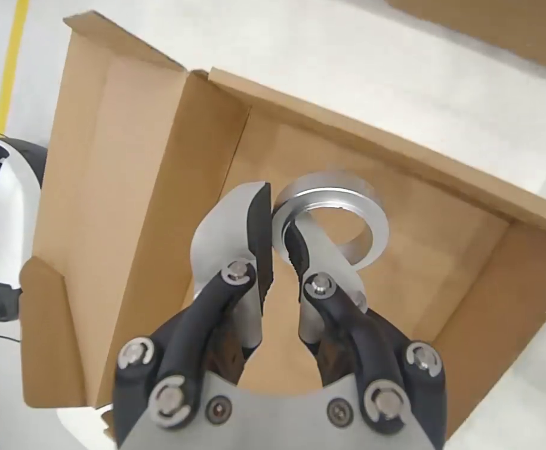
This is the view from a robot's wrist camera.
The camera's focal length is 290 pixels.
The box floor at <432, 263> is at a depth of 19.9 centimetres.
In camera coordinates, pixel <467, 386> has a depth of 15.5 centimetres.
Seen from the camera, pixel <108, 248> lies at a depth of 25.4 centimetres.
